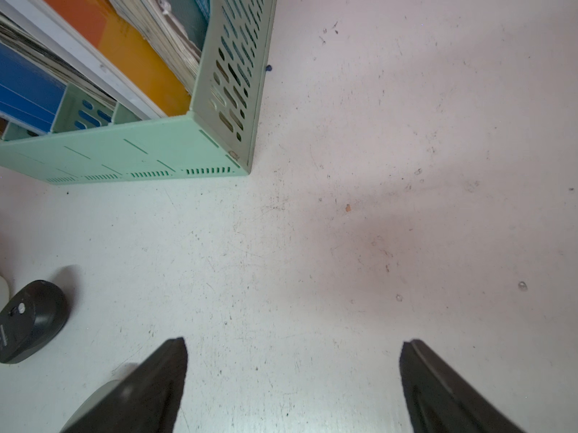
the point at x=558, y=309 distance to camera (centimeters): 15
depth reading for the point at x=415, y=55 (centimeters): 23
depth reading for the point at x=288, y=244 (centimeters): 22
distance the point at x=415, y=55 to the point at x=455, y=97 (centimeters): 6
distance from camera to the point at x=403, y=35 (centimeters): 24
